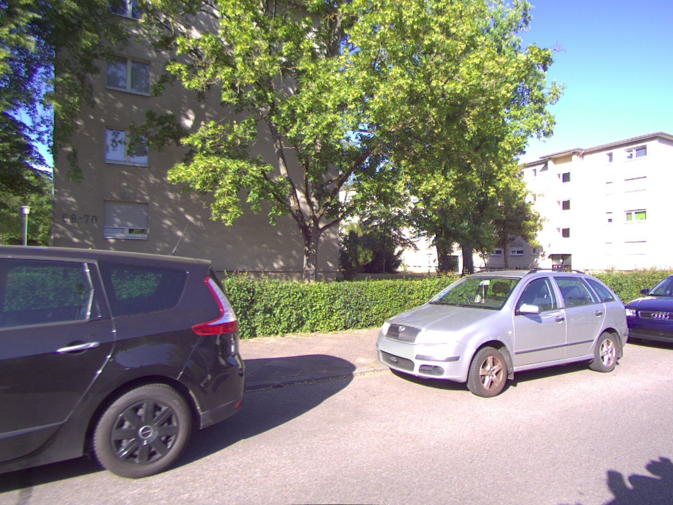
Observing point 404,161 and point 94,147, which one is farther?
point 94,147

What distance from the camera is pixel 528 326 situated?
17.4 ft

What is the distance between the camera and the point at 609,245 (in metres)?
37.7

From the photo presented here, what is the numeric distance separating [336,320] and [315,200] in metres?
7.11

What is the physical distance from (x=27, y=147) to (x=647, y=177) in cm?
4231

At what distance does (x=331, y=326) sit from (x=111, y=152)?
12.4 m

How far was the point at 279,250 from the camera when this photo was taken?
19199 millimetres

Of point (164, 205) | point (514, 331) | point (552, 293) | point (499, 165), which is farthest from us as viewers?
point (164, 205)

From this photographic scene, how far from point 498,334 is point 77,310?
437 centimetres

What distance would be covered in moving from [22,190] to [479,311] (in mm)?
11821

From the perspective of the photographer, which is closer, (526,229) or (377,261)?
(526,229)

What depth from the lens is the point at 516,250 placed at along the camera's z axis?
153ft

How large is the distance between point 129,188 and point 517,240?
4145 cm

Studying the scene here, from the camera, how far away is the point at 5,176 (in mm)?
10240

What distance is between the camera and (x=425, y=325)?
4.93 meters

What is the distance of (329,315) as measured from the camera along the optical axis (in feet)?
30.0

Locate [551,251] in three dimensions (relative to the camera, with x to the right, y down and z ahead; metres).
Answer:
(21.88, -0.12, 42.15)

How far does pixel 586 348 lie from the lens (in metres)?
5.81

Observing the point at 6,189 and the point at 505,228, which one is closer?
the point at 6,189

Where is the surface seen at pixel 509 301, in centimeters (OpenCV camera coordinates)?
(218, 59, 522)

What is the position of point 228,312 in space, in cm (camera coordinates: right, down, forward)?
(-94, 50, 361)

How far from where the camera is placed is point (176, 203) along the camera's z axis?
672 inches

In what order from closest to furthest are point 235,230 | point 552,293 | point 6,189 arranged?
point 552,293 < point 6,189 < point 235,230
